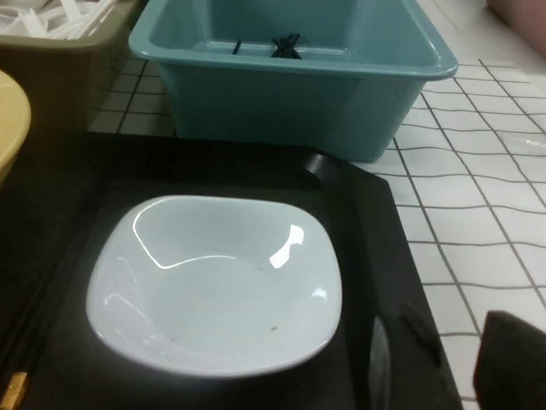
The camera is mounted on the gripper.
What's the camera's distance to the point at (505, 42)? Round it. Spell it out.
Sixty-nine centimetres

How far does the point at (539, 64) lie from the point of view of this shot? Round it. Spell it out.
Sixty-four centimetres

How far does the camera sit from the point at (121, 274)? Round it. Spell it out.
Twenty-eight centimetres

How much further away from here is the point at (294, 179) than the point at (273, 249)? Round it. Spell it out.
Nine centimetres

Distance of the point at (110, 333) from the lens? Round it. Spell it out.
Twenty-four centimetres

